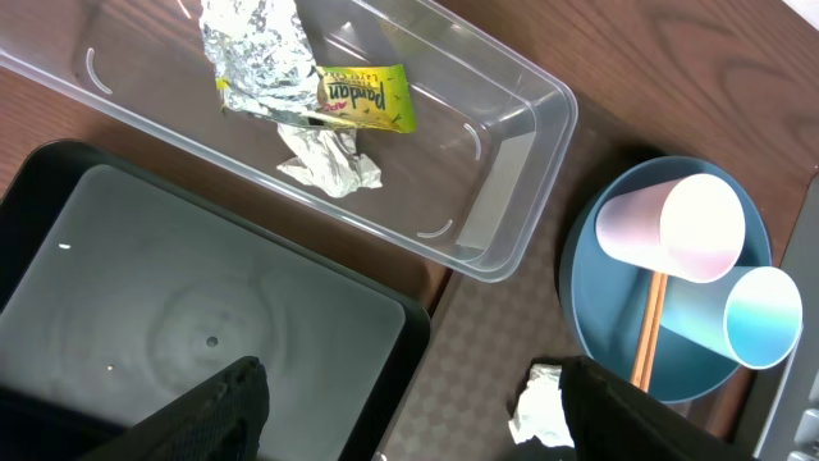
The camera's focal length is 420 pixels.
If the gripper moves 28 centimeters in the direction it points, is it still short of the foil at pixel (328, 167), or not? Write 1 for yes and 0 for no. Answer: 0
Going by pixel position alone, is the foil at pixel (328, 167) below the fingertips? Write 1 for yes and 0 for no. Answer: 0.
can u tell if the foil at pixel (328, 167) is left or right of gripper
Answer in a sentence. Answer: The foil at pixel (328, 167) lies to the gripper's left.
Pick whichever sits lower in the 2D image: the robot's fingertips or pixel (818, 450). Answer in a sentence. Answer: In the 2D image, pixel (818, 450) appears lower than the robot's fingertips.
